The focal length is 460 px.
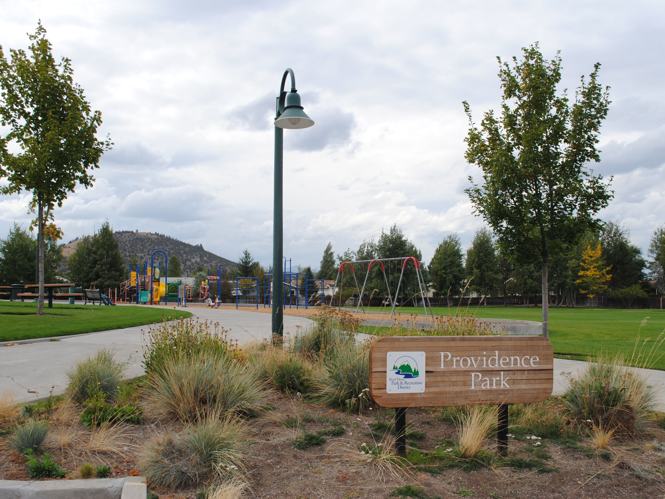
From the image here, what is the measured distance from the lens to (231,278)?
7025 cm

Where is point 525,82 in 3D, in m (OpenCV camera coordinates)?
(4.32, -3.74, 10.31)

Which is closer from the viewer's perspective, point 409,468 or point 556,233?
point 409,468

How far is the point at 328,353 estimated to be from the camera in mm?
6317

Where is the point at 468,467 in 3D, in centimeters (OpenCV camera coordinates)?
(111, 179, 377)

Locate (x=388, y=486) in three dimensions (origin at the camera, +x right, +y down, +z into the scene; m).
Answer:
(0.41, 1.74, 3.38)

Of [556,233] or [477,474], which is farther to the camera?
[556,233]

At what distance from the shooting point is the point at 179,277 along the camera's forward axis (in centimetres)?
7016

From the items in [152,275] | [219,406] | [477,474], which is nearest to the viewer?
[477,474]

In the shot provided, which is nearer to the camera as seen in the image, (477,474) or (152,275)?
(477,474)

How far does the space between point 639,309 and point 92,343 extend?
185 feet

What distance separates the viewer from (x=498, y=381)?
4.19 meters

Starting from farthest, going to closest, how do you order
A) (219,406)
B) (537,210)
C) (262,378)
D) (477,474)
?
1. (537,210)
2. (262,378)
3. (219,406)
4. (477,474)

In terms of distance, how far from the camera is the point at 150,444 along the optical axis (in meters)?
3.62

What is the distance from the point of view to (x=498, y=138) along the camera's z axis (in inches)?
418

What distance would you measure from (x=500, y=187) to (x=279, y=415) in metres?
7.66

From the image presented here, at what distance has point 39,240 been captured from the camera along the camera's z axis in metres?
14.4

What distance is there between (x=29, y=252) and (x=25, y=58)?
43.0 metres

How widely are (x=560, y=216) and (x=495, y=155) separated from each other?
1.99 metres

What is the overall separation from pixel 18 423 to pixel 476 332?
5.51m

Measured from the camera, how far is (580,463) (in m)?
3.90

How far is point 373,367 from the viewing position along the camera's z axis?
12.7ft

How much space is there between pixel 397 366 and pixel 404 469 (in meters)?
0.80
